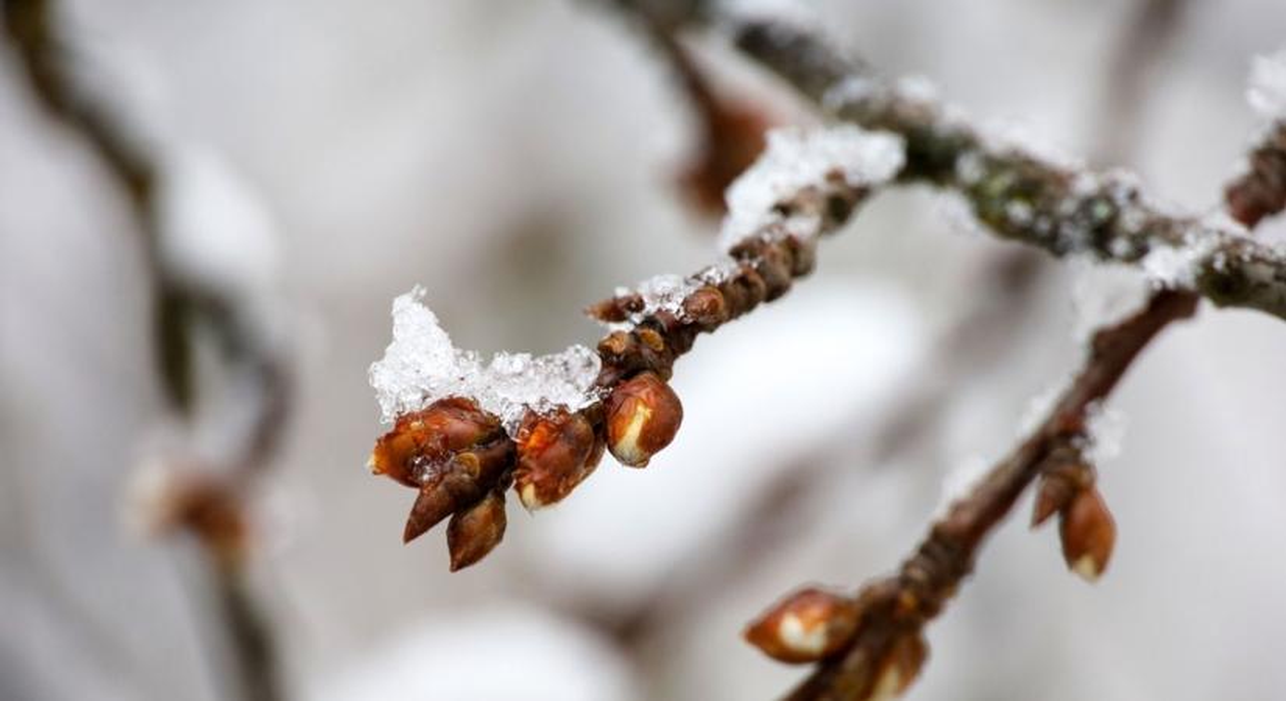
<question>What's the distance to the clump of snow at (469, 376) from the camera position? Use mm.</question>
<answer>104 mm</answer>
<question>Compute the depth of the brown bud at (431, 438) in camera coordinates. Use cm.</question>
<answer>9.9 cm</answer>
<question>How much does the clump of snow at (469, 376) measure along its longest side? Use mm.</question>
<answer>13 mm</answer>
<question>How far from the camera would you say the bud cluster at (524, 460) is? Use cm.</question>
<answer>9.8 cm</answer>
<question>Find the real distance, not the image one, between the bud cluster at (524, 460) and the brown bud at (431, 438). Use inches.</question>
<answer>0.2 in</answer>
